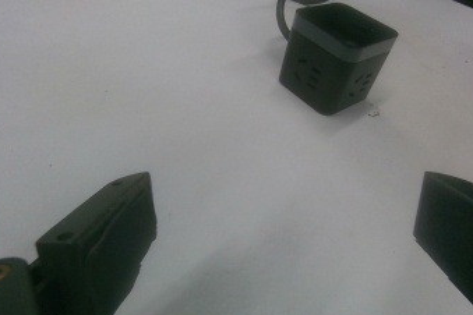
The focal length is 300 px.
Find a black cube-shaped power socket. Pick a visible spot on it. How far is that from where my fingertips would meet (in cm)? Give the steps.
Where the fingertips would meet: pixel (281, 187), depth ≈ 11.4 cm
Black cube-shaped power socket: pixel (341, 42), depth ≈ 19.3 cm
Forward = object depth - fingertip depth = 19.3 - 11.4 = 7.9 cm
Right of the fingertips ≈ 4.5 cm
Down from the fingertips ≈ -8.8 cm
Straight-line distance = sqrt(forward^2 + right^2 + down^2) = sqrt(7.9^2 + 4.5^2 + (-8.8)^2) = 12.7 cm
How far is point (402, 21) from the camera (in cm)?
40.3
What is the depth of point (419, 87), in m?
0.290
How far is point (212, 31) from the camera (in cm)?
29.2
